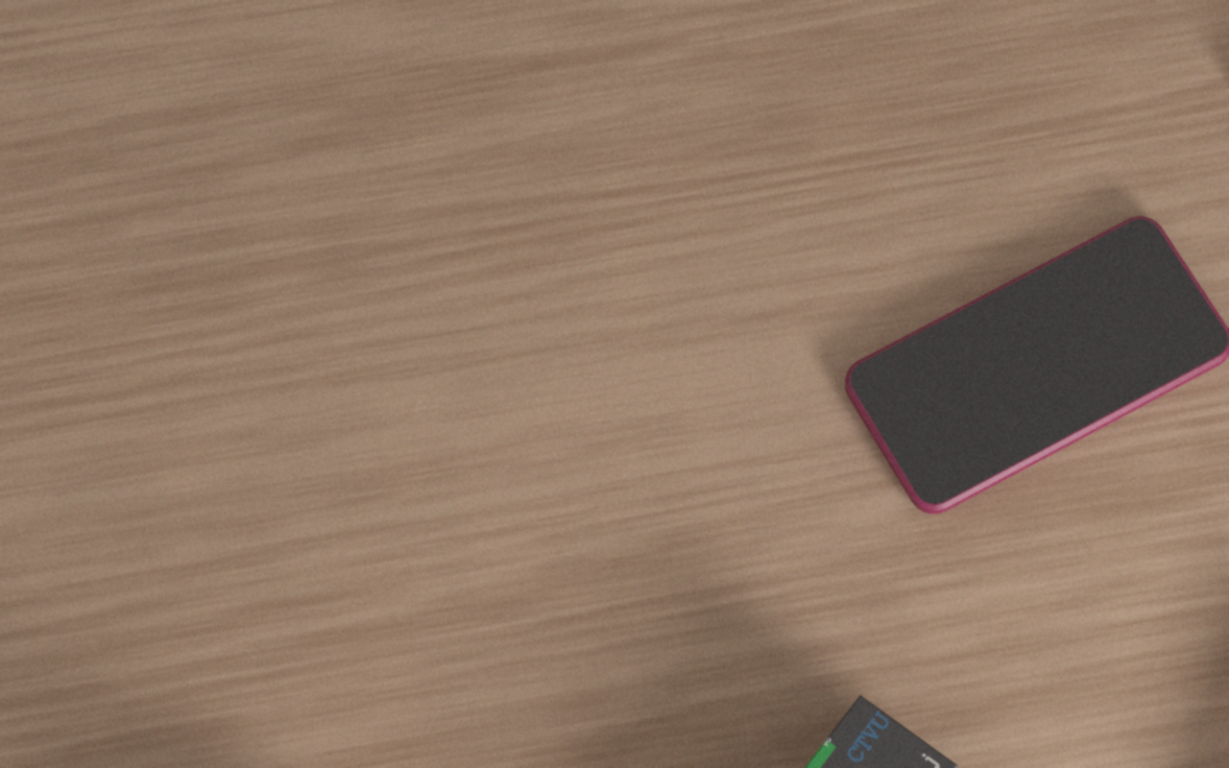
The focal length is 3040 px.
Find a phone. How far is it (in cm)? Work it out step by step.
Location: (1037, 364)
Endpoints: (878, 448), (1195, 279)
Size in the image = √((1195 - 878)² + (448 - 279)²) = 359 px
Actual size ≈ 14.3 cm
Distance = focal length · actual size / size in the image = 3040 · 14.3 / 359 = 121.1 cm
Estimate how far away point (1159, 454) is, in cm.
118.1
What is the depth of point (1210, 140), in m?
1.226
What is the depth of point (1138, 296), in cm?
119.6
